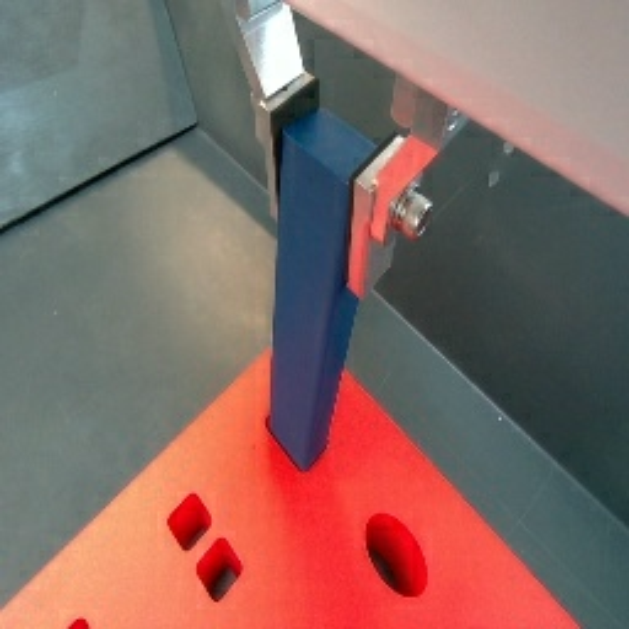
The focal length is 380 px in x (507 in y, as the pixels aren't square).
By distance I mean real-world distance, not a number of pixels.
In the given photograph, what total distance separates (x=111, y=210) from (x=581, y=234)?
15.58 inches

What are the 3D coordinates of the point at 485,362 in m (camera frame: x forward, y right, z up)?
(0.313, 0.146, -0.030)

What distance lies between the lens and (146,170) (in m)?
0.409

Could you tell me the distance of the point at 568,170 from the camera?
6.4cm

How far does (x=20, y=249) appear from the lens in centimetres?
34.0

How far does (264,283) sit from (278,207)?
0.211 m

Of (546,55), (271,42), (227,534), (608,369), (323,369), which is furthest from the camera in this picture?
(608,369)

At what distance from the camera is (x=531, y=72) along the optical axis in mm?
62

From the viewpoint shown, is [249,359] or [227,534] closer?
[227,534]

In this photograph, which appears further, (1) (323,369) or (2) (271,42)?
(1) (323,369)

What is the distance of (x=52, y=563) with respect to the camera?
185 millimetres

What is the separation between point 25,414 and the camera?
0.269 meters

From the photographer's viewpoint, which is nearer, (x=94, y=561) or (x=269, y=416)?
(x=94, y=561)

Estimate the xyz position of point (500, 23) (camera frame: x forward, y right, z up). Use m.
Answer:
(0.063, 0.032, 0.036)

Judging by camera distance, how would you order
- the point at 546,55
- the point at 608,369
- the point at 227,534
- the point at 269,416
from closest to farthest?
the point at 546,55 < the point at 227,534 < the point at 269,416 < the point at 608,369

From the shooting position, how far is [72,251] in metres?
0.344

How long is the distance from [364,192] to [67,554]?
19.3 centimetres

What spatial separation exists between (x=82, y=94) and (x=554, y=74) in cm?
44.5

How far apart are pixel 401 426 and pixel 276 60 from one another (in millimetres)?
233

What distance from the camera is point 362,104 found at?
328mm

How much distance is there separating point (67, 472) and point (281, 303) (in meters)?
0.191

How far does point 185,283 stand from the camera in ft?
1.118

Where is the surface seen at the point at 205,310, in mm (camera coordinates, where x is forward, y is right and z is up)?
(330, -88, 2)
